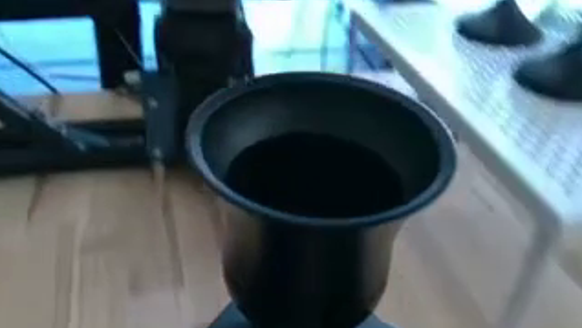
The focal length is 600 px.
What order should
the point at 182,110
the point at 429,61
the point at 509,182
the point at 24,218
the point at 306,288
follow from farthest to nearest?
1. the point at 182,110
2. the point at 24,218
3. the point at 429,61
4. the point at 509,182
5. the point at 306,288

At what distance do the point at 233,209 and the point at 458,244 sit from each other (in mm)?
476

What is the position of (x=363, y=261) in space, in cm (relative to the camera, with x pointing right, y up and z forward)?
(0.9, -1.2, 7.6)

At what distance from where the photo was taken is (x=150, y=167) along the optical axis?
0.588m

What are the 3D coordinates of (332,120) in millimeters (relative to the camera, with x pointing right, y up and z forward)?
(6, 7, 92)

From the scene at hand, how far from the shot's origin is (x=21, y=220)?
0.506 meters

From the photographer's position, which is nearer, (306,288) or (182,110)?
(306,288)

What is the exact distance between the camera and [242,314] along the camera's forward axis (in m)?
0.089

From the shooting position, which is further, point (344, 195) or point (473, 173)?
point (473, 173)

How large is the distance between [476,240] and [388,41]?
0.187m

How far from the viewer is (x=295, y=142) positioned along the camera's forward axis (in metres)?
0.094

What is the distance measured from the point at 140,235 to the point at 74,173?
125mm

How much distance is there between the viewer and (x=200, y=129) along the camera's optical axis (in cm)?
8.0

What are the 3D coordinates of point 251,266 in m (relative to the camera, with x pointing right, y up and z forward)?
(-0.005, -0.014, 0.078)

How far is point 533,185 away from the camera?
0.322 m

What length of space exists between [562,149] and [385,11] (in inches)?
9.56

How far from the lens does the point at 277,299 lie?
0.261 ft

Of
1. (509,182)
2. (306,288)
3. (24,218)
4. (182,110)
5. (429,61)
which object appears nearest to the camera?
(306,288)

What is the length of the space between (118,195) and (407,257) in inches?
10.57

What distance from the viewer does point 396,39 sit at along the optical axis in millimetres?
493

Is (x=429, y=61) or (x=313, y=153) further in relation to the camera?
(x=429, y=61)

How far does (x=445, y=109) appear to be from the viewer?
0.401 meters

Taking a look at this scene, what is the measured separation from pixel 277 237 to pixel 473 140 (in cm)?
32.0
